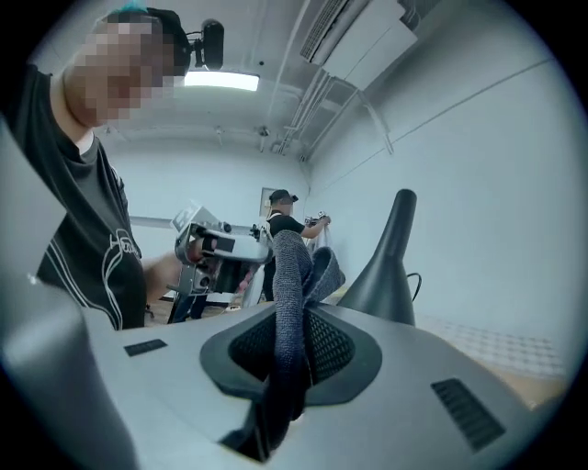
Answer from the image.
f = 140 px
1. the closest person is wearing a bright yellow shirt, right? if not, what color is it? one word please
black
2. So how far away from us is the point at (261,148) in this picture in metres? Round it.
About 2.4 m
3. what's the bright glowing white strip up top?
a ceiling light
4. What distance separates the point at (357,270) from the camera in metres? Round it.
About 1.4 m
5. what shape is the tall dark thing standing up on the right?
it's like a cone, wide at the bottom and narrowing to a rounded top.
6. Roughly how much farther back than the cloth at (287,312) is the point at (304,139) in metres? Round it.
About 2.2 m
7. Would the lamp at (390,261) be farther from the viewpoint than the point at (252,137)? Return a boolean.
False
